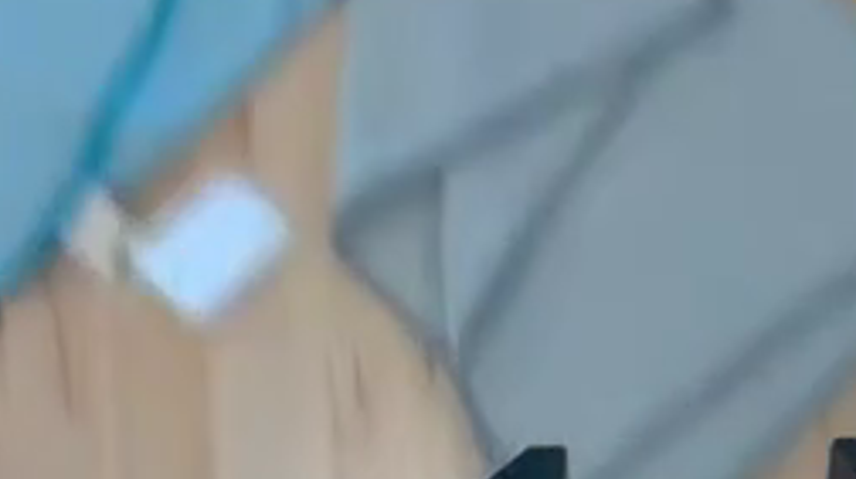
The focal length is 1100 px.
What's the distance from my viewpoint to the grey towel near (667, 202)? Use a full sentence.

The camera sees the grey towel near (667, 202) at a depth of 15.8 inches.

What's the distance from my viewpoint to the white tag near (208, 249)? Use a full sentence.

The camera sees the white tag near (208, 249) at a depth of 15.9 inches.

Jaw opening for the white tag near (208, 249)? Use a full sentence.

Edge to edge, the white tag near (208, 249) spans 2.1 inches.

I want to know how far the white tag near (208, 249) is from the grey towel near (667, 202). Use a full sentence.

distance from the white tag near (208, 249) to the grey towel near (667, 202) is roughly 6.7 inches

